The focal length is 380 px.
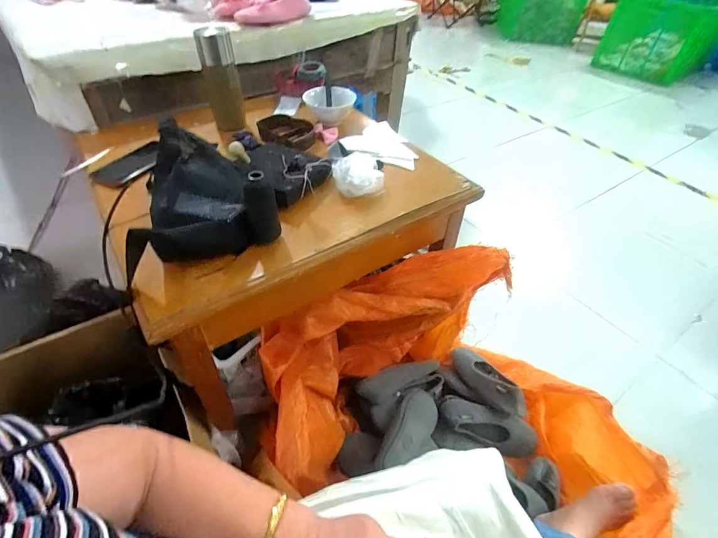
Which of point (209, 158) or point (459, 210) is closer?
point (209, 158)

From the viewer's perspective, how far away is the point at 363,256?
2.176 ft

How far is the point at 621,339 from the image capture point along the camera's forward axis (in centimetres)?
122.8

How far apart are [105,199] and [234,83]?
18.81 inches

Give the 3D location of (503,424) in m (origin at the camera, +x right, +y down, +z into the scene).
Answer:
(0.355, 0.381, 0.921)

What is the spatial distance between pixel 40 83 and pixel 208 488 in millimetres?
906

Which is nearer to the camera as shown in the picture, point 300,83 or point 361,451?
point 361,451

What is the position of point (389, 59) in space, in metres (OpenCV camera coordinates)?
(0.103, -0.711, 1.271)

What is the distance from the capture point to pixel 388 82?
1310 mm

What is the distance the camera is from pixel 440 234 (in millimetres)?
777

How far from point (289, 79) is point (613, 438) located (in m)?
1.206

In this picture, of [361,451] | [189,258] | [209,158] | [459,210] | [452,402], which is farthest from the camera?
[452,402]

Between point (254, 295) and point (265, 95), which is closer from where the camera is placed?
point (254, 295)

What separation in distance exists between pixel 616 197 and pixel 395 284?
1.647m

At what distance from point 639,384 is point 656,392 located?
0.046m

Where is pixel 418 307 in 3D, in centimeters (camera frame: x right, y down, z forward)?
(11.3, 7.4, 71.6)

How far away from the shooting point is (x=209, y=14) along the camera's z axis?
103.3cm

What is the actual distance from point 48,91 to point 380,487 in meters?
1.010

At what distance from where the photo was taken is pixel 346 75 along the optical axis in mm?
1204

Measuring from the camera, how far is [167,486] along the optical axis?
0.350m

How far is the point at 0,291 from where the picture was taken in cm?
109.3

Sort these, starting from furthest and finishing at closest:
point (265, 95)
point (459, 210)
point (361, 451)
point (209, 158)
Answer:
point (265, 95), point (361, 451), point (459, 210), point (209, 158)

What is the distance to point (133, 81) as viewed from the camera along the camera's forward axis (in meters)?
0.832
